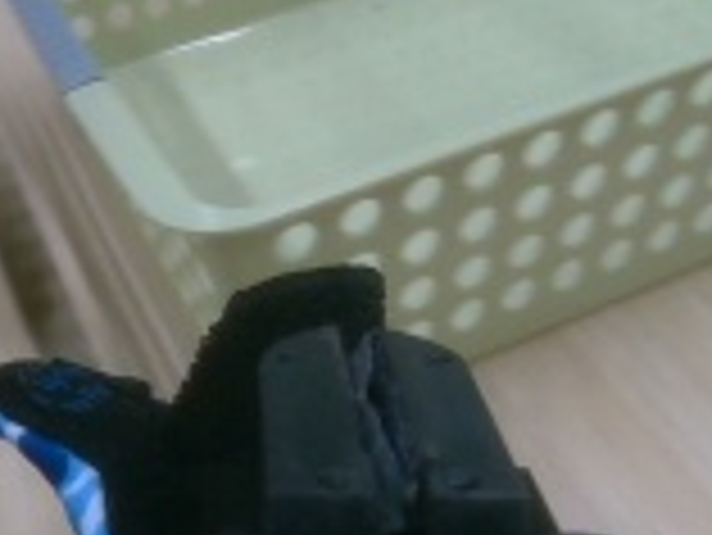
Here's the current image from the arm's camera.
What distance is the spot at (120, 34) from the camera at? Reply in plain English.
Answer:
The distance from the camera to the spot at (120, 34) is 372 mm.
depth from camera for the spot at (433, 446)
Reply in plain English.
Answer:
The distance between the camera and the spot at (433, 446) comes out to 84 mm.
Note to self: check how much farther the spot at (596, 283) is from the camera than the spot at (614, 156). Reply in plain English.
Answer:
Compared with the spot at (614, 156), the spot at (596, 283) is farther from the lens by 36 mm.
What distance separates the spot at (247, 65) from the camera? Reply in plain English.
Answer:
Measured from the camera, the spot at (247, 65) is 376 mm away.
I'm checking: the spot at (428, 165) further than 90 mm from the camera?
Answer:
yes
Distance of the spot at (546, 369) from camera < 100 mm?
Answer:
no
